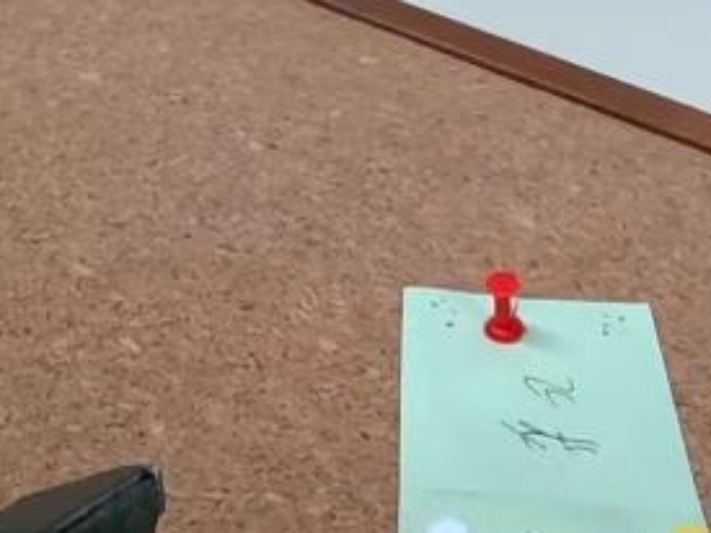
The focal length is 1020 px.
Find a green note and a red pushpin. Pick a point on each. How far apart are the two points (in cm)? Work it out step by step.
Green note: at (541, 441), depth ~ 17.7 cm
Red pushpin: at (502, 327), depth ~ 19.8 cm
Difference in the image plane ~ 2.2 cm
Depth difference = 19.8 - 17.7 = 2.1 cm
Total distance = sqrt(difference in the image plane**2 + depth difference**2) = sqrt(2.2**2 + 2.1**2) = 3.0 cm
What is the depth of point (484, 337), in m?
0.197
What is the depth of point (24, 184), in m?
0.220
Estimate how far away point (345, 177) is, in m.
0.235
